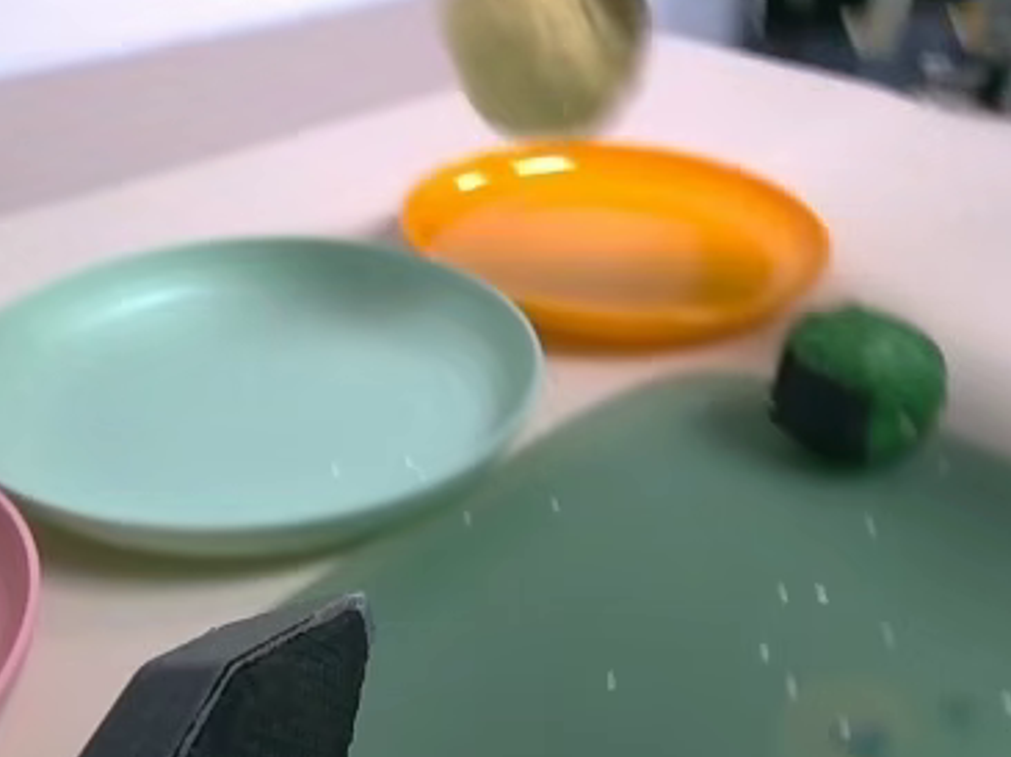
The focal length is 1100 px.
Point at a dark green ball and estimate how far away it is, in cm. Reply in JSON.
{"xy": [857, 379], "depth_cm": 34.7}
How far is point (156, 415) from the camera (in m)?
0.367
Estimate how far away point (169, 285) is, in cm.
41.6
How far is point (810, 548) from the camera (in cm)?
33.9
